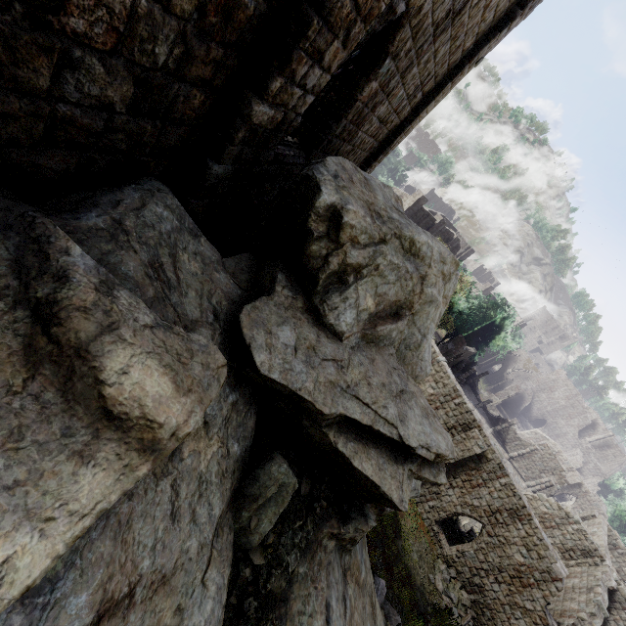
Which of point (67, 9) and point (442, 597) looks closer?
point (67, 9)

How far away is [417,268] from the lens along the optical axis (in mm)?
6879

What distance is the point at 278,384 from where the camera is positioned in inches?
156

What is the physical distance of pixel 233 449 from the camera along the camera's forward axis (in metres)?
3.67

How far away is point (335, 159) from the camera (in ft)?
16.3

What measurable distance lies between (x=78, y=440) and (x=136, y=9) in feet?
9.91

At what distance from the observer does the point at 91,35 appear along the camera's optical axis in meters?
2.25

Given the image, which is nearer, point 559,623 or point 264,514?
point 264,514

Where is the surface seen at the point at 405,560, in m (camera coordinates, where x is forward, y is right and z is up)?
(17.56, 5.19, -13.91)

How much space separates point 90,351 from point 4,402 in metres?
0.44

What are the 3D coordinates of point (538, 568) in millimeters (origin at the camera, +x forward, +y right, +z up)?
(16938, 12200, -13841)

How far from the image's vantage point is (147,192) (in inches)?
142

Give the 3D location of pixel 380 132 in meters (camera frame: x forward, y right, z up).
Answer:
(10.40, 2.23, 6.00)

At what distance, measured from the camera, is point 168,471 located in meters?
2.75

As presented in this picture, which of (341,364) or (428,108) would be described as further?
(428,108)

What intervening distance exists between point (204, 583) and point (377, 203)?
5.75 metres

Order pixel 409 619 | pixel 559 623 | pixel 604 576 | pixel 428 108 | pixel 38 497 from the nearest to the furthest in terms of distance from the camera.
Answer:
pixel 38 497 < pixel 428 108 < pixel 409 619 < pixel 559 623 < pixel 604 576

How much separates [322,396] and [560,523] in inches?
1208

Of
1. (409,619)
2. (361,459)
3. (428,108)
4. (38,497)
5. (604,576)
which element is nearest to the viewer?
(38,497)

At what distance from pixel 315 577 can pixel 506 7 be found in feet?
47.2

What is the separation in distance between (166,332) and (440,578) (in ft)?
79.3

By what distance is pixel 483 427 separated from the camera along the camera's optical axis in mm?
20094

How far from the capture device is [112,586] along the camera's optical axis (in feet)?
6.92
